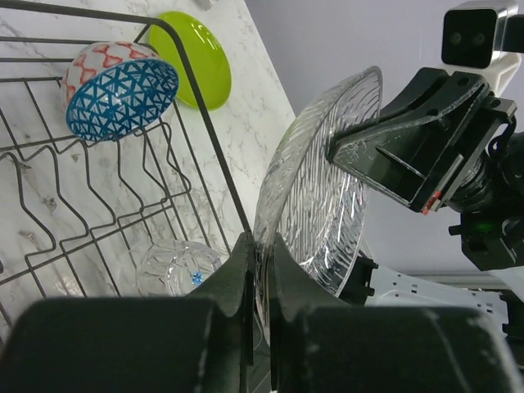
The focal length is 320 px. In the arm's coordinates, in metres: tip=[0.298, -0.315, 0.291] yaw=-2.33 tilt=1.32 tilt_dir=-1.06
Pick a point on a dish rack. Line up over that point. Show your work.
Dish rack: pixel (80, 200)
Where the gripper would land: (63, 271)
Offset right in the image ≈ 0.004 m
Offset up in the image ≈ 0.076 m
Image right, in the arm's axes = (cos(yaw), sin(yaw)) = (cos(-2.33), sin(-2.33)) = (-0.688, -0.725)
Image up, in the arm's axes = (-sin(yaw), cos(yaw)) = (0.725, -0.688)
Move = offset right × image right + offset up × image up = 0.004 × (-0.688, -0.725) + 0.076 × (0.725, -0.688) = (0.052, -0.055) m
Goal = tip + move = (0.298, -0.315) + (0.052, -0.055) = (0.350, -0.370) m
Distance to move = √(0.052² + (-0.055)²) = 0.076 m
Lined up before the move (within 0.02 m)? 0.076 ≥ 0.02, so no
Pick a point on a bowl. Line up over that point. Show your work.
Bowl: pixel (117, 86)
Where the gripper would land: (63, 271)
Offset right in the image ≈ 0.004 m
Offset up in the image ≈ 0.194 m
Image right, in the arm's axes = (cos(yaw), sin(yaw)) = (cos(-2.33), sin(-2.33)) = (-0.688, -0.725)
Image up, in the arm's axes = (-sin(yaw), cos(yaw)) = (0.725, -0.688)
Move = offset right × image right + offset up × image up = 0.004 × (-0.688, -0.725) + 0.194 × (0.725, -0.688) = (0.138, -0.136) m
Goal = tip + move = (0.298, -0.315) + (0.138, -0.136) = (0.436, -0.451) m
Distance to move = √(0.138² + (-0.136)²) = 0.194 m
Lined up before the move (within 0.02 m)? 0.194 ≥ 0.02, so no
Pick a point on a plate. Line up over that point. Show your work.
Plate: pixel (210, 65)
Where the gripper would land: (63, 271)
Offset right in the image ≈ 0.152 m
Offset up in the image ≈ 0.333 m
Image right, in the arm's axes = (cos(yaw), sin(yaw)) = (cos(-2.33), sin(-2.33)) = (-0.688, -0.725)
Image up, in the arm's axes = (-sin(yaw), cos(yaw)) = (0.725, -0.688)
Move = offset right × image right + offset up × image up = 0.152 × (-0.688, -0.725) + 0.333 × (0.725, -0.688) = (0.137, -0.339) m
Goal = tip + move = (0.298, -0.315) + (0.137, -0.339) = (0.435, -0.654) m
Distance to move = √(0.137² + (-0.339)²) = 0.366 m
Lined up before the move (within 0.02 m)? 0.366 ≥ 0.02, so no
